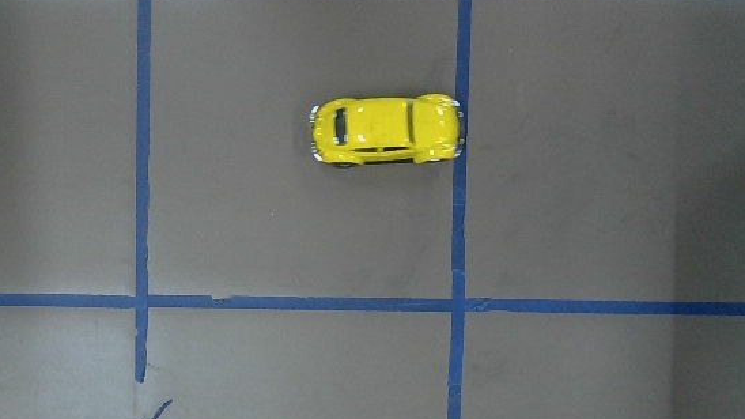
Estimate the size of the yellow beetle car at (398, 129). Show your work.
Real size ≈ 11.2 cm
Edge pixels: (313, 134), (464, 126)
Apparent size = √((464 - 313)² + (134 - 126)²) = 151 px
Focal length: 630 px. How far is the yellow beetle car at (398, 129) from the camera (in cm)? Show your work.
Depth = focal length × real size / apparent size = 630 × 11.2 / 151 = 46.7 cm
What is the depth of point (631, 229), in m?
0.48
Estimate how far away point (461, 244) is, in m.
0.49
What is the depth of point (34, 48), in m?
0.49
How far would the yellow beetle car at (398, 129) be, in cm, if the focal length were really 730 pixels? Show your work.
Depth = focal length × real size / apparent size = 730 × 11.2 / 151 = 54.1 cm
